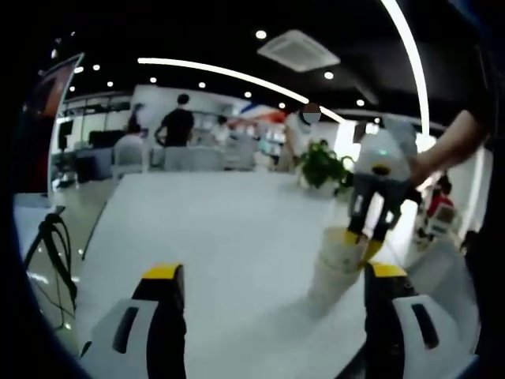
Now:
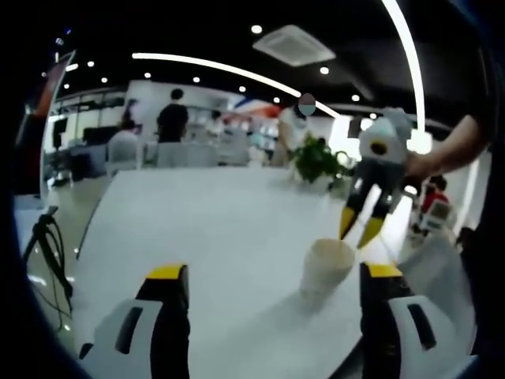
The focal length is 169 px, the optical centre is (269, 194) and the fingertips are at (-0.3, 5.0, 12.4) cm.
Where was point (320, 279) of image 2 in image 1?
[328, 282]
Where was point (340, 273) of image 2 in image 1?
[348, 278]
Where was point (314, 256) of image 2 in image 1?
[323, 258]
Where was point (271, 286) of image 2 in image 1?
[279, 288]
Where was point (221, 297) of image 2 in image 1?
[226, 298]
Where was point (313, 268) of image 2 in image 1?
[322, 270]
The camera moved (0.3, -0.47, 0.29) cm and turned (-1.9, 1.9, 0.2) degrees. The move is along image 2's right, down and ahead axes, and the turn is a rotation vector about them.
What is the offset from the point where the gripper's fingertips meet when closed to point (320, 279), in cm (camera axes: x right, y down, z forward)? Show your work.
In image 1: (328, 282)
Lens distortion: too large to triangulate
Depth ≈ 21.0 cm
Right of the camera ≈ 7.1 cm
Down from the camera ≈ 12.0 cm
From the fingertips = (right, down, depth) − fingertips = (7.1, 12.0, 21.0) − (-0.3, 5.0, 12.4) = (7.4, 7.0, 8.6) cm
Between the fingers? no
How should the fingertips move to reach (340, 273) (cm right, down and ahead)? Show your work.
In image 1: (348, 278)
Lens distortion: too large to triangulate
Depth ≈ 19.6 cm
Right of the camera ≈ 9.5 cm
Down from the camera ≈ 10.7 cm
From the fingertips = (right, down, depth) − fingertips = (9.5, 10.7, 19.6) − (-0.3, 5.0, 12.4) = (9.8, 5.7, 7.2) cm
Between the fingers? no
